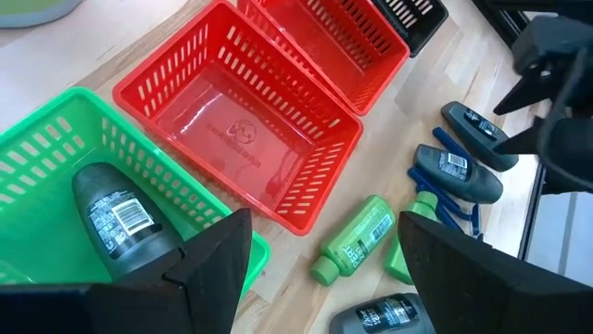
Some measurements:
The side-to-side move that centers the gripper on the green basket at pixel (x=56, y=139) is 15.2cm to the left.
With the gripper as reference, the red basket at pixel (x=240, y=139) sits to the left.
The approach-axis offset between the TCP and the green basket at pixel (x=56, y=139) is 7.2cm.
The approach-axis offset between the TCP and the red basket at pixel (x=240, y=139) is 15.8cm.
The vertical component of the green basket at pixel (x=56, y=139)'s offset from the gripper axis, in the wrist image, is 1.3cm up.
